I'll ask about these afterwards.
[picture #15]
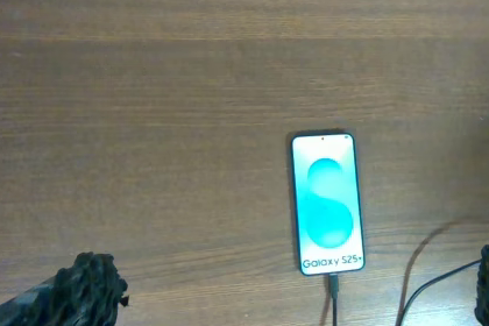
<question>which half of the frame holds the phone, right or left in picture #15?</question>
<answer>right</answer>
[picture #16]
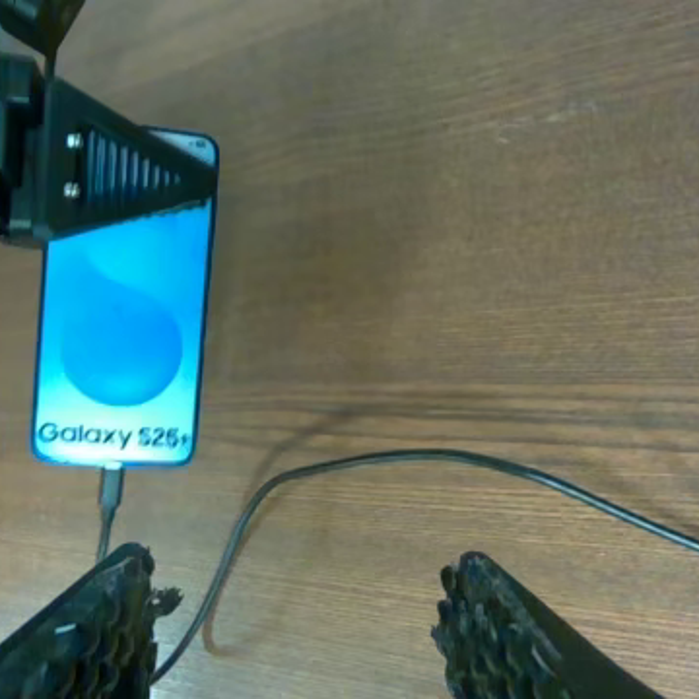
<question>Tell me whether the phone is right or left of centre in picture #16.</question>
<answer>left</answer>
